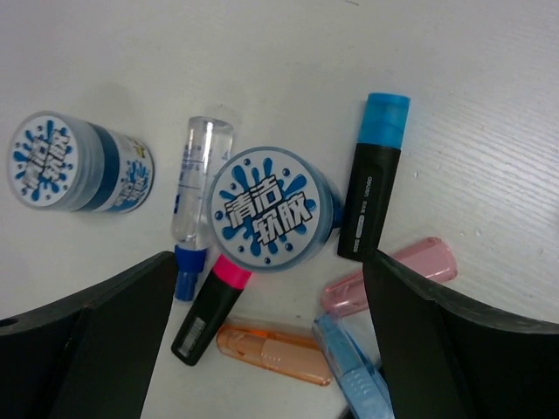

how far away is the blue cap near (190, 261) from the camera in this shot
Depth: 0.237m.
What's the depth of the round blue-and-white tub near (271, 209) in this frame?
0.172m or so.
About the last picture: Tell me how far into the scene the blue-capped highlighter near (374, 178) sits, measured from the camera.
Somewhere near 0.210m.
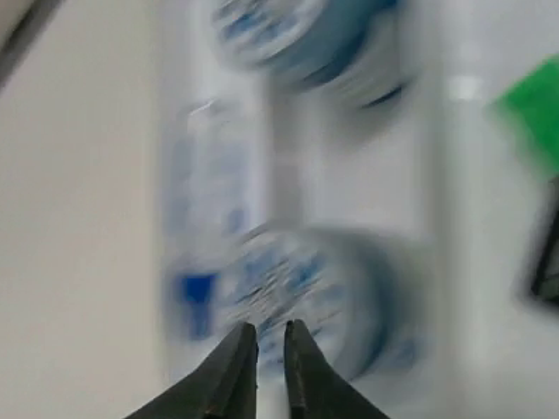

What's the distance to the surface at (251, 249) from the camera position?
Roughly 0.208m from the viewpoint.
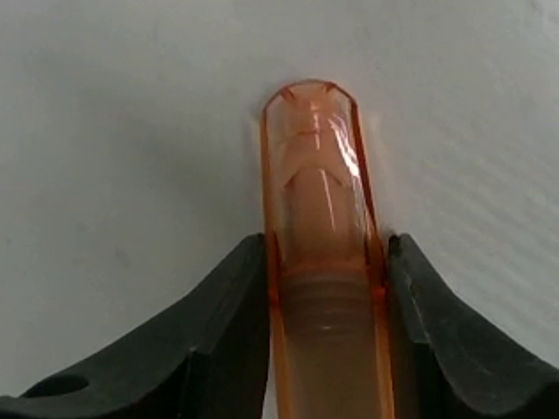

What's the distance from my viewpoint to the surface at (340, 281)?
I'd estimate 0.138m.
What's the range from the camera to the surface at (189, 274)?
I'd estimate 0.159m.
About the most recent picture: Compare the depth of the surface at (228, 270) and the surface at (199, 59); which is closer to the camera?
That would be the surface at (228, 270).
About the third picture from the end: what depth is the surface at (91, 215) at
That's 0.289m.
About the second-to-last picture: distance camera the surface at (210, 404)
About 0.087m.
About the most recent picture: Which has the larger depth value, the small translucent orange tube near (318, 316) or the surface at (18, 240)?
The more distant is the surface at (18, 240).
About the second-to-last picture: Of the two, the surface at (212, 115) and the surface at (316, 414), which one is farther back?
The surface at (212, 115), it's more distant.
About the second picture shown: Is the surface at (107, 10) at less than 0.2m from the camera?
No.
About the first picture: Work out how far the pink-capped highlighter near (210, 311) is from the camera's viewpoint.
I'd estimate 0.240m.
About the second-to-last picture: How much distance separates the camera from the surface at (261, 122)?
Roughly 0.304m.
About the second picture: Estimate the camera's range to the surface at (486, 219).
It's 0.218m away.
